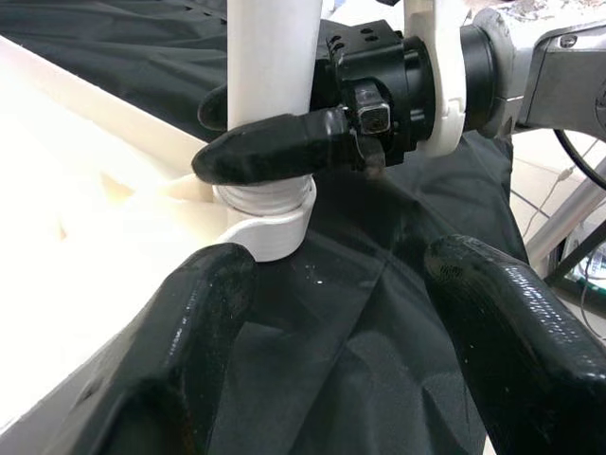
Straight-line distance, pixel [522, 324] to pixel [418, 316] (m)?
Estimated: 0.139 m.

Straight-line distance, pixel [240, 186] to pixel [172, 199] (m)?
Estimated: 0.047 m.

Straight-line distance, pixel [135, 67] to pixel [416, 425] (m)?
Estimated: 0.317 m.

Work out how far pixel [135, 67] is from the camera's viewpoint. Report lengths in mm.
About 309 mm.

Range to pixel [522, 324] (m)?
It's about 0.063 m away.

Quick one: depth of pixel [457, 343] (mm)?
It's about 84 mm away.

